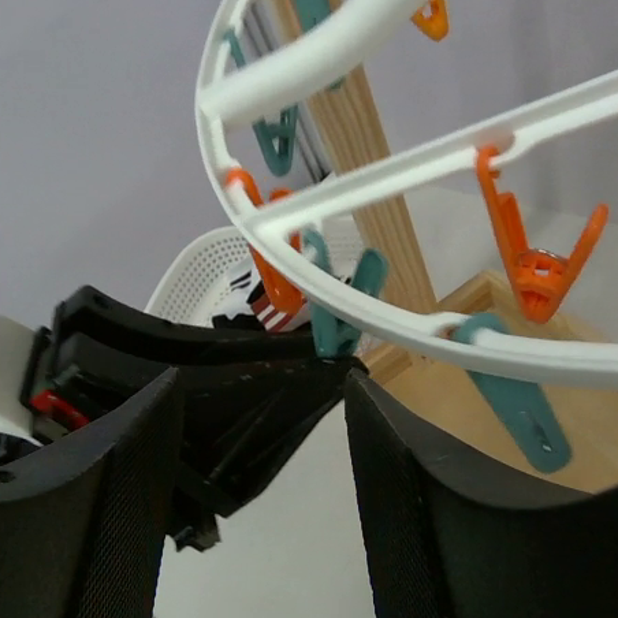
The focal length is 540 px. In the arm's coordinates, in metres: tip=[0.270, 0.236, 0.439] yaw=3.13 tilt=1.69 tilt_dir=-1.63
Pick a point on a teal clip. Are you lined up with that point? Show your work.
Teal clip: pixel (335, 337)
Spot straight below the gripper: below the image
Offset right in the image ≈ 0.008 m
Offset up in the image ≈ 0.055 m
Image right, in the arm's axes = (cos(yaw), sin(yaw)) = (cos(3.13), sin(3.13)) = (-1.000, 0.012)
Image up, in the arm's axes = (-sin(yaw), cos(yaw)) = (-0.012, -1.000)
Move = offset right × image right + offset up × image up = 0.008 × (-1.000, 0.012) + 0.055 × (-0.012, -1.000) = (-0.009, -0.055) m
Goal = tip + move = (0.270, 0.236) + (-0.009, -0.055) = (0.261, 0.181) m
Length of the move = √((-0.009)² + (-0.055)²) = 0.056 m
Lined up (within 0.02 m)? 0.056 ≥ 0.02, so no
